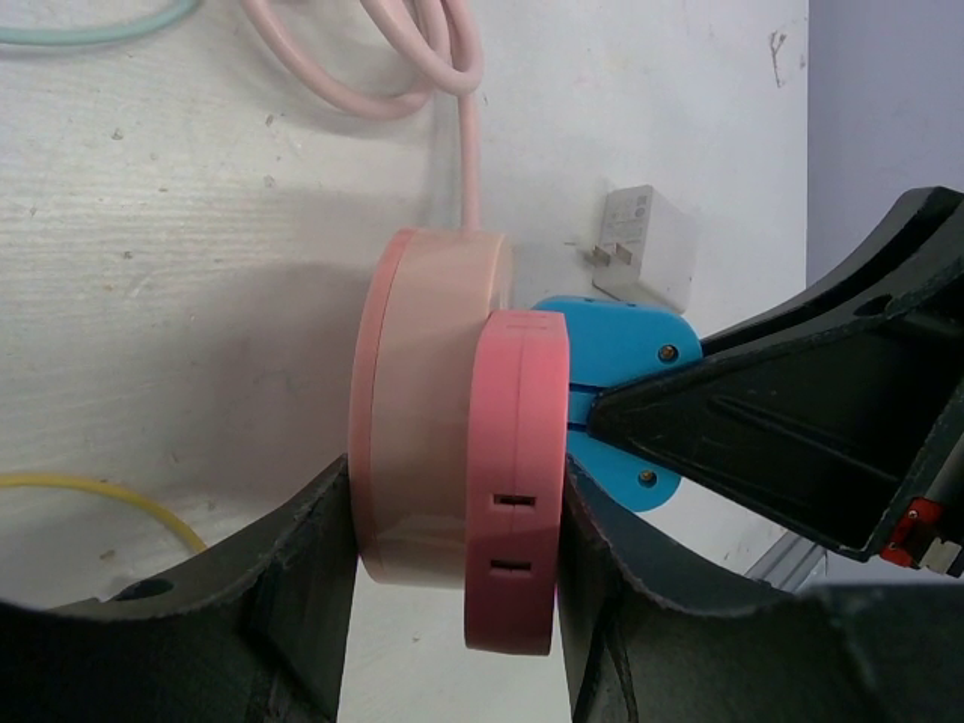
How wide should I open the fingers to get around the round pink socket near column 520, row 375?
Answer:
1.8 centimetres
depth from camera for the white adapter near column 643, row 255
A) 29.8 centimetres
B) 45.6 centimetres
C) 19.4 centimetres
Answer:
A
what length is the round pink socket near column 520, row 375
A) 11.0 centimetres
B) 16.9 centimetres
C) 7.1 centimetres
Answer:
C
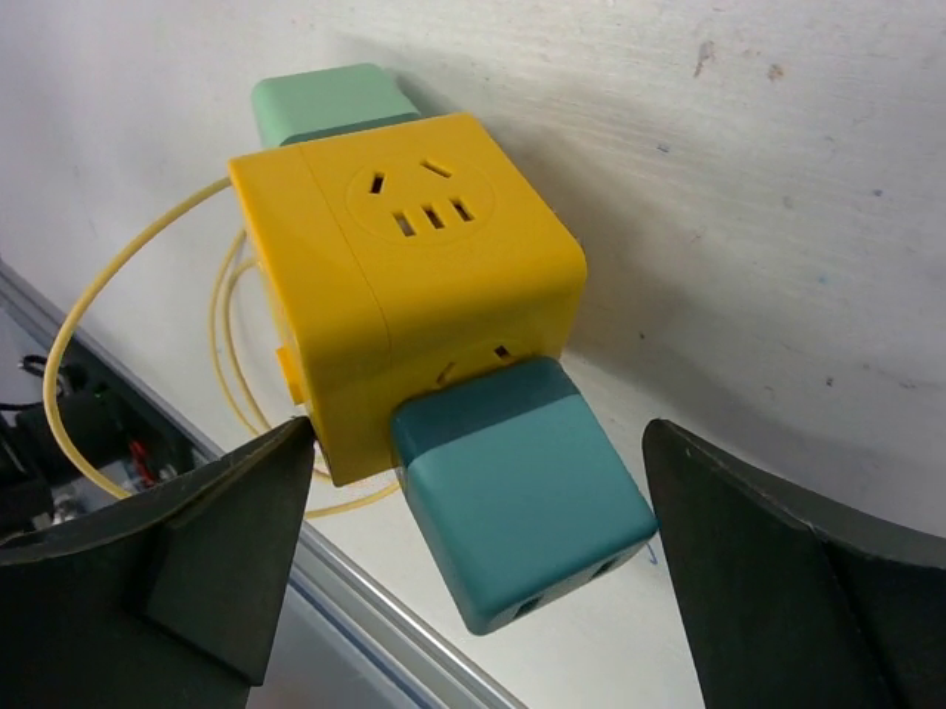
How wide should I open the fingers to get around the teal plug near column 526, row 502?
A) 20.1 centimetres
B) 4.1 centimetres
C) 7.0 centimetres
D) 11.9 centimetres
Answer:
B
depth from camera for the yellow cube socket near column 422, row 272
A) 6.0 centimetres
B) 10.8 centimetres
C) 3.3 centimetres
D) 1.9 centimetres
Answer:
B
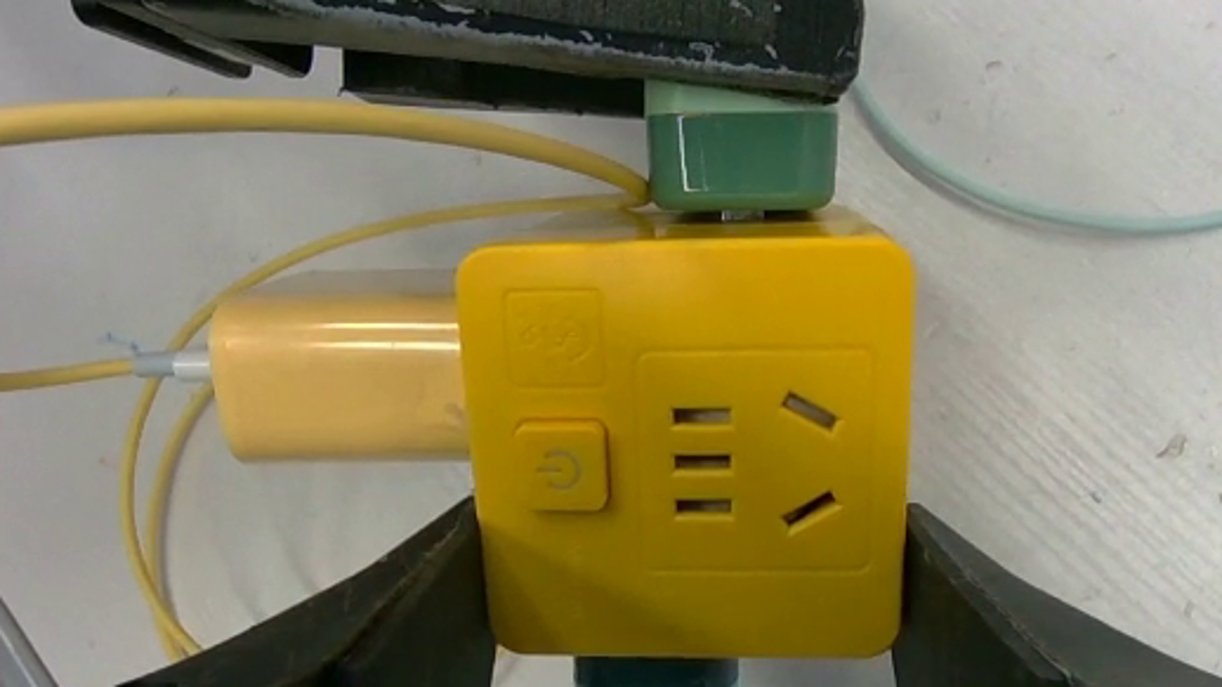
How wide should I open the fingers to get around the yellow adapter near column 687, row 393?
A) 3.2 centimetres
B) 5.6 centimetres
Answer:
B
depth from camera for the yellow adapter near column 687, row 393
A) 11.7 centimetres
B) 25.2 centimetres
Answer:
A
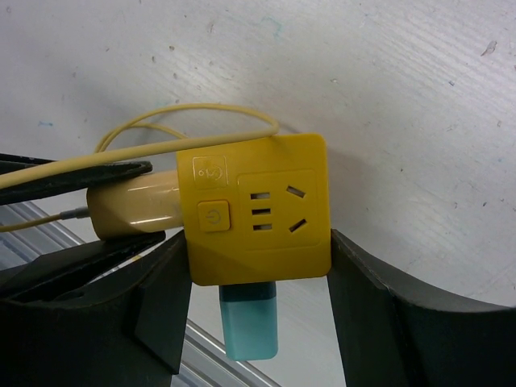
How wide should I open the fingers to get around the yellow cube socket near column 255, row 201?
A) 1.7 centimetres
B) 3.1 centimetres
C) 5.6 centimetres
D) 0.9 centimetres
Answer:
C
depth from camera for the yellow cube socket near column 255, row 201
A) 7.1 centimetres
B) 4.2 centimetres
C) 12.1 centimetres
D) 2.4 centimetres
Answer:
C
